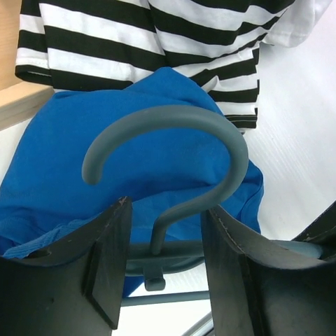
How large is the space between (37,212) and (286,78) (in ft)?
1.248

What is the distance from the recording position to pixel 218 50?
11.48 inches

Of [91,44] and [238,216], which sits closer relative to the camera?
[91,44]

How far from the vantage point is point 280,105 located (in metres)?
0.396

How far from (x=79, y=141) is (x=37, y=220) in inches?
3.50

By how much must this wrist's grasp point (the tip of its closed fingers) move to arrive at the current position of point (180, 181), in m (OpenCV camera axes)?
(0.014, -0.005, 0.138)

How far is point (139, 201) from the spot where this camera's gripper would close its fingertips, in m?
0.130

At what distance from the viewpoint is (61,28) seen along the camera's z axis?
26.0 centimetres

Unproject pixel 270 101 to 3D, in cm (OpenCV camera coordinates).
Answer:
(14.7, -9.6, 39.4)

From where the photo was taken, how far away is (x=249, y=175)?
1.096ft

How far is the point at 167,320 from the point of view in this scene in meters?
0.308

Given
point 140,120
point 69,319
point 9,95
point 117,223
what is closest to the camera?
point 69,319

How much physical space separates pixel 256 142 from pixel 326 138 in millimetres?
116

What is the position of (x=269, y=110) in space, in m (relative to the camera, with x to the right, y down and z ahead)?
(0.145, -0.082, 0.390)

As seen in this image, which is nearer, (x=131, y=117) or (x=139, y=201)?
(x=131, y=117)

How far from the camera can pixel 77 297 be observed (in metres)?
0.063

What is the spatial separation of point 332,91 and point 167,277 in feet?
1.210

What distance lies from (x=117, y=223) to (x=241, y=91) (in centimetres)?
28.4

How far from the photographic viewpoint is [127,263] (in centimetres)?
14.4

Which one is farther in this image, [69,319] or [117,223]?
[117,223]

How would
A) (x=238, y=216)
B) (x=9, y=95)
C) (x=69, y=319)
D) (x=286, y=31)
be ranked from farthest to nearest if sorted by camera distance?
1. (x=286, y=31)
2. (x=238, y=216)
3. (x=9, y=95)
4. (x=69, y=319)

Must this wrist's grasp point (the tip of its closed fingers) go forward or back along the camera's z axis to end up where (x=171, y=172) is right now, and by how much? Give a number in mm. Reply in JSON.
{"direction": "forward", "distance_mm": 132}

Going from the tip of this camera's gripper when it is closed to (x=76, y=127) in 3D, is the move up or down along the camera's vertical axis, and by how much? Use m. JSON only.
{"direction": "up", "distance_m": 0.059}

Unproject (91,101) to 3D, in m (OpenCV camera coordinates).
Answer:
(-0.076, -0.066, 0.268)

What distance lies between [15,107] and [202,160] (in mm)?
203

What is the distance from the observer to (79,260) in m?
0.066

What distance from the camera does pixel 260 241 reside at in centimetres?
8.7
